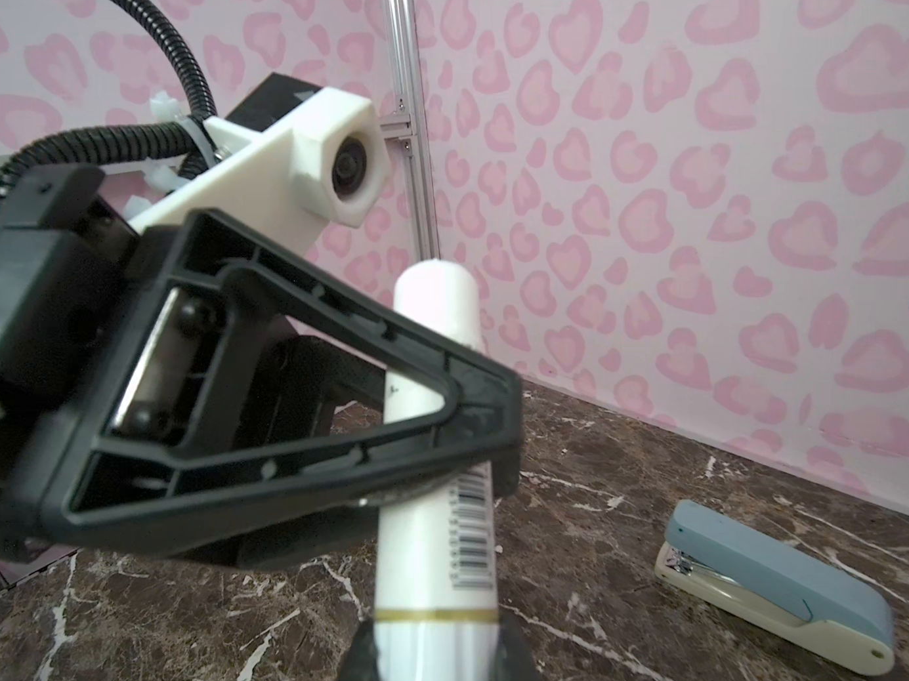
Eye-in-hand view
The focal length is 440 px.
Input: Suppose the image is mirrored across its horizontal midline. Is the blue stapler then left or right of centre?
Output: right
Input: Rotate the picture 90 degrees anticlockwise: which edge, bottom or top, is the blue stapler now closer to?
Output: top
